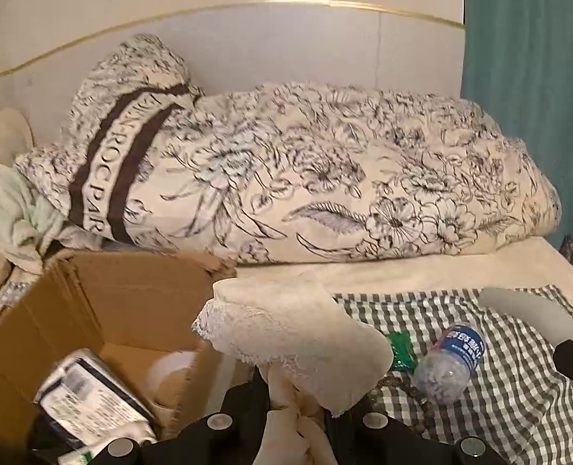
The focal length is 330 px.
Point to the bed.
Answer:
(454, 275)

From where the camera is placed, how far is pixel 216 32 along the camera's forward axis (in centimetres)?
104.2

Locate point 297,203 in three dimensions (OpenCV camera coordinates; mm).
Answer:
(17, -46, 511)

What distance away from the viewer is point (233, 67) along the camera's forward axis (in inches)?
43.53

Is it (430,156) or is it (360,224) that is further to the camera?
(430,156)

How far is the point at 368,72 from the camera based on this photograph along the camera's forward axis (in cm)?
107.6

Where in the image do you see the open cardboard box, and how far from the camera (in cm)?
(22, 333), 24.4 cm

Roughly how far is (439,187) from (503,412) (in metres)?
0.408

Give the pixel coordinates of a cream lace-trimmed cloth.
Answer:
[293,354]

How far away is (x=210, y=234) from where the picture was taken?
0.506 meters

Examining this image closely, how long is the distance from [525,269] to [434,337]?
31.3cm

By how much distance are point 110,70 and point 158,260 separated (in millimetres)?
724

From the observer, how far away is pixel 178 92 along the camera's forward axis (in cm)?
74.3

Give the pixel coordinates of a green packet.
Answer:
(399, 349)

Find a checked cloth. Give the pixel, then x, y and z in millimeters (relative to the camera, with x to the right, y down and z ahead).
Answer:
[517, 402], at (289, 198, 285)

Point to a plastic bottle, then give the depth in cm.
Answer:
(452, 362), 29.7 cm

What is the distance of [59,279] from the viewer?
309 mm

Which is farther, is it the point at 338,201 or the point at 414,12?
the point at 414,12

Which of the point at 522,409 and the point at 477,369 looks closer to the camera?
the point at 522,409

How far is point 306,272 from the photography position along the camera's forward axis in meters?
0.535

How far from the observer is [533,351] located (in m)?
0.335

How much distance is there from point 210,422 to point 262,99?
0.711 meters

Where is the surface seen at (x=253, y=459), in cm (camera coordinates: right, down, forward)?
(-0.8, 5.4, 6.4)
